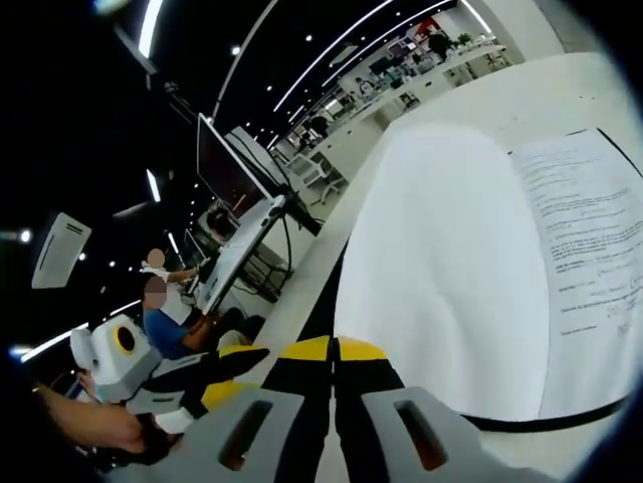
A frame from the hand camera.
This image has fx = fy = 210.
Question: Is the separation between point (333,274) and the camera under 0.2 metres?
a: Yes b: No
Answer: b

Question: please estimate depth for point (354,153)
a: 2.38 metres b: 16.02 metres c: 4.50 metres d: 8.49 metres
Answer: a

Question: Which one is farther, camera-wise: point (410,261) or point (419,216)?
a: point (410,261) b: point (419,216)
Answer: b

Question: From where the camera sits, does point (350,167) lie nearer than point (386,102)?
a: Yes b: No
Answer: b

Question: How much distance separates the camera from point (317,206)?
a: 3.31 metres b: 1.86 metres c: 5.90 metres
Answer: a

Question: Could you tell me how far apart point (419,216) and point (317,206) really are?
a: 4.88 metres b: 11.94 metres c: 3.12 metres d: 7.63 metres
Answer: c

